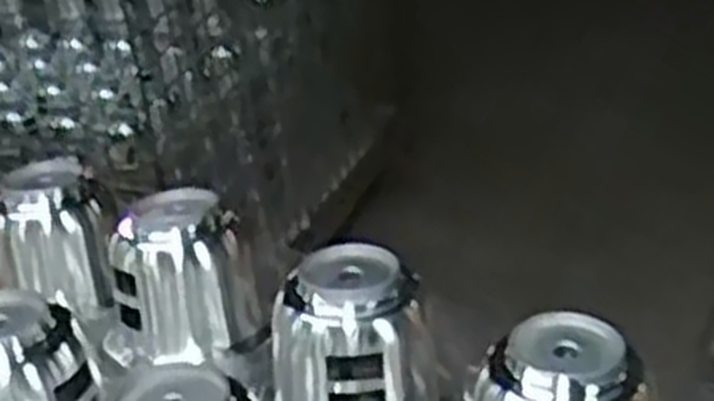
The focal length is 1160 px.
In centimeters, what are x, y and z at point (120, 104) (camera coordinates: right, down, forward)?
(-43.0, -17.4, 212.6)

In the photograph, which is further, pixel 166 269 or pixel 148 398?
pixel 166 269

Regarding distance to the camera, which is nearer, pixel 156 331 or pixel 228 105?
pixel 156 331

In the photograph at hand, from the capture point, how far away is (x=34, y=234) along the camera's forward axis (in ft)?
2.11

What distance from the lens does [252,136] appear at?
7.762ft

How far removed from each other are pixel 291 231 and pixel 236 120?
29.6 centimetres

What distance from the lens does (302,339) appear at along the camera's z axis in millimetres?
513

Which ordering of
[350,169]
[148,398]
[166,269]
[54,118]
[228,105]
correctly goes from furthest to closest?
[350,169] → [228,105] → [54,118] → [166,269] → [148,398]

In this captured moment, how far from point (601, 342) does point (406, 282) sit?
4.13 inches

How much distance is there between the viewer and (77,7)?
8.792ft

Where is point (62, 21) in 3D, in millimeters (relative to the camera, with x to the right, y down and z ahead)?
(-674, -410, 2690)

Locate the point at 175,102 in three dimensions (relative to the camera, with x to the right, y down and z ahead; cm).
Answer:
(-31.3, -16.9, 202.4)

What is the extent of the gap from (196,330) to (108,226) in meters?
0.10

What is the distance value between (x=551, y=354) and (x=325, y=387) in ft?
0.35

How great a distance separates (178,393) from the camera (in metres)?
0.45

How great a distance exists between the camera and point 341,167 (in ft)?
8.88

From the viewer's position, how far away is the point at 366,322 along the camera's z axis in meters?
0.51

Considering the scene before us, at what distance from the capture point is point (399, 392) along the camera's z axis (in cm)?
51.5

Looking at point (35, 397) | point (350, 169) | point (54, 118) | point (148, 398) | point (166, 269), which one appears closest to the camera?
point (148, 398)

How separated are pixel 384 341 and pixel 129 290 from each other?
0.477 feet

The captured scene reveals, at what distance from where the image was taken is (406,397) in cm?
51.7

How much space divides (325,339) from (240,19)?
6.388 feet
